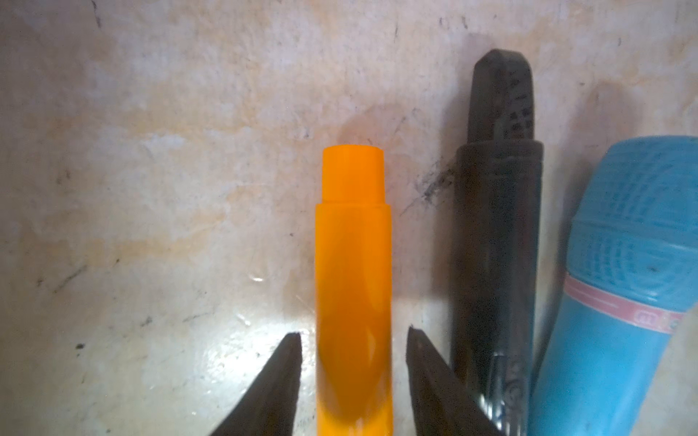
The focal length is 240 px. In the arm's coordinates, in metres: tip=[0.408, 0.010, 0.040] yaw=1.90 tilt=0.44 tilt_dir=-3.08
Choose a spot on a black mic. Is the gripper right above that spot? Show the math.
Black mic: at (495, 246)
Where the gripper would land: (352, 354)
Offset right in the image ≈ 0.055 m
Offset up in the image ≈ 0.039 m
Image right, in the arm's axes = (cos(yaw), sin(yaw)) = (cos(1.90), sin(1.90)) = (-0.323, 0.946)
Image up, in the arm's axes = (-sin(yaw), cos(yaw)) = (-0.946, -0.323)
Move = offset right × image right + offset up × image up = 0.055 × (-0.323, 0.946) + 0.039 × (-0.946, -0.323) = (-0.055, 0.039) m
Goal = tip + move = (0.408, 0.010) + (-0.055, 0.039) = (0.353, 0.049) m
Distance to move = √((-0.055)² + 0.039²) = 0.067 m
Lined up (within 0.02 m)? 0.067 ≥ 0.02, so no
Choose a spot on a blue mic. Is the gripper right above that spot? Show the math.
Blue mic: at (619, 302)
Where the gripper would land: (352, 354)
Offset right in the image ≈ 0.105 m
Offset up in the image ≈ 0.018 m
Image right, in the arm's axes = (cos(yaw), sin(yaw)) = (cos(1.90), sin(1.90)) = (-0.323, 0.946)
Image up, in the arm's axes = (-sin(yaw), cos(yaw)) = (-0.946, -0.323)
Move = offset right × image right + offset up × image up = 0.105 × (-0.323, 0.946) + 0.018 × (-0.946, -0.323) = (-0.051, 0.094) m
Goal = tip + move = (0.408, 0.010) + (-0.051, 0.094) = (0.357, 0.104) m
Distance to move = √((-0.051)² + 0.094²) = 0.107 m
Lined up (within 0.02 m)? 0.107 ≥ 0.02, so no
